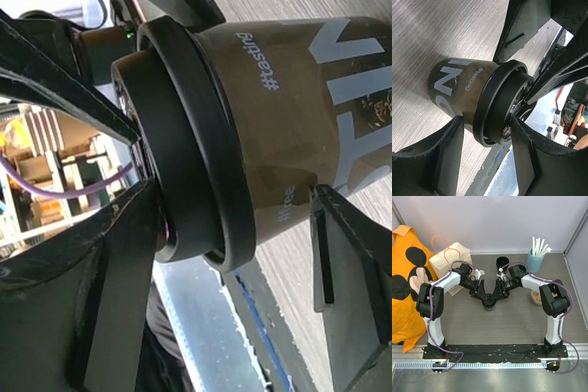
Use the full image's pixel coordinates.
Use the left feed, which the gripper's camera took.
L/R offset to the cup at 319,102 ... Right: 2.5 cm.
gripper advance to level with the cup at 319,102 ... 1.5 cm.
